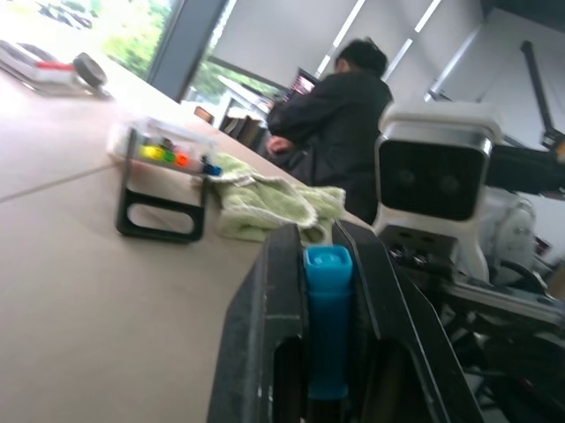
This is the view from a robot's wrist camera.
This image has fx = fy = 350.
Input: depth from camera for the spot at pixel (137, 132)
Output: 28.7cm
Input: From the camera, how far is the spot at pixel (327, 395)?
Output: 7.4cm
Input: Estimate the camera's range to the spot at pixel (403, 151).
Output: 14.1cm
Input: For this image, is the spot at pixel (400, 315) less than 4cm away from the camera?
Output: no
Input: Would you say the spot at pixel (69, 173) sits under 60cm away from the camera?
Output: yes
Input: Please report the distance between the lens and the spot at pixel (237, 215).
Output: 35.2cm
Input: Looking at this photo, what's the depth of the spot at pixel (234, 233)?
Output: 36.0cm
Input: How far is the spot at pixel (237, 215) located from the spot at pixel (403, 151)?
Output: 23.2cm
